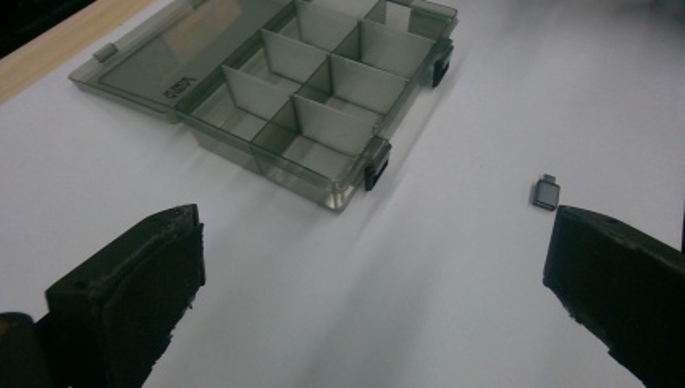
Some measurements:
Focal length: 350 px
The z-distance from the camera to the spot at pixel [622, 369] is 19.1 cm.
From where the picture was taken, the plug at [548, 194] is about 23.5 cm away.
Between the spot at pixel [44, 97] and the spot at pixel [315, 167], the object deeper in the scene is the spot at pixel [44, 97].
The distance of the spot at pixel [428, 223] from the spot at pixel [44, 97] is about 33.8 cm.
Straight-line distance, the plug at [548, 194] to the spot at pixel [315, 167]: 16.1 cm.
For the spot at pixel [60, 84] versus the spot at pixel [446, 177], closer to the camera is the spot at pixel [446, 177].
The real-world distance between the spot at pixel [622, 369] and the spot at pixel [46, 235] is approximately 36.3 cm.
